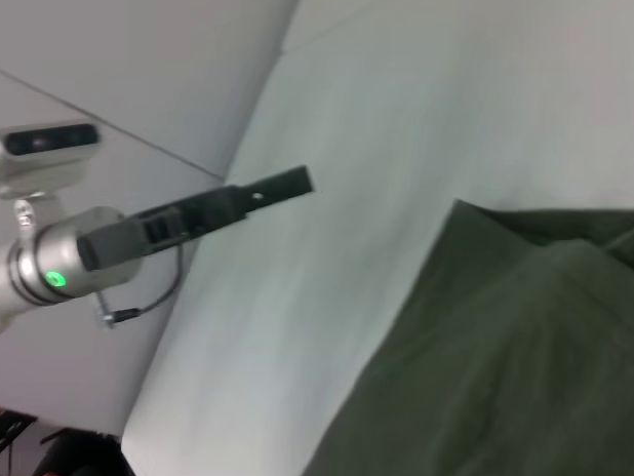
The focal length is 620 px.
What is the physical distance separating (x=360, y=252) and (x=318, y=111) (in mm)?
259

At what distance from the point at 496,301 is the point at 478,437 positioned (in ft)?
0.242

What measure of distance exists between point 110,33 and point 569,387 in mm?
785

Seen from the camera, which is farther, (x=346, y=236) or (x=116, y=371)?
(x=116, y=371)

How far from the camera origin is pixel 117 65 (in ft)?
2.865

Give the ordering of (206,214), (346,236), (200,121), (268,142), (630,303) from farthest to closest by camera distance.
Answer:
(200,121) > (268,142) > (346,236) > (206,214) > (630,303)

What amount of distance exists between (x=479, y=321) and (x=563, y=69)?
0.579 ft

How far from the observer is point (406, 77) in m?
0.569

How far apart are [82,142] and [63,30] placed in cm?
44.4

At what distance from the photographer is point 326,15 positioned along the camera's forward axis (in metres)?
0.822

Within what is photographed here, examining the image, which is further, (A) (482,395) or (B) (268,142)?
(B) (268,142)

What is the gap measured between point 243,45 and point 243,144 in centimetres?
16.1

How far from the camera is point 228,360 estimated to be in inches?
25.86

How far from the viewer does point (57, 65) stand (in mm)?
839

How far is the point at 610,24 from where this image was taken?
37.9cm

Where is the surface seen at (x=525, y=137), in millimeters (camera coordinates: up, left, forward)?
(65, -135, 402)

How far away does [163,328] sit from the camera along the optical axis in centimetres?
91.0

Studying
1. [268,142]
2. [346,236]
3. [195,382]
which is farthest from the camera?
[268,142]

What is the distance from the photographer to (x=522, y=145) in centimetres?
40.1

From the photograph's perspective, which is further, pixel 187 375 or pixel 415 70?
pixel 187 375

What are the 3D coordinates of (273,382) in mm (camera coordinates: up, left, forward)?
(-129, 39, 554)

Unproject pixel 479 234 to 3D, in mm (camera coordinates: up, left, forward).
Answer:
(2, -100, 380)

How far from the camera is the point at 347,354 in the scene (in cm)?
47.4
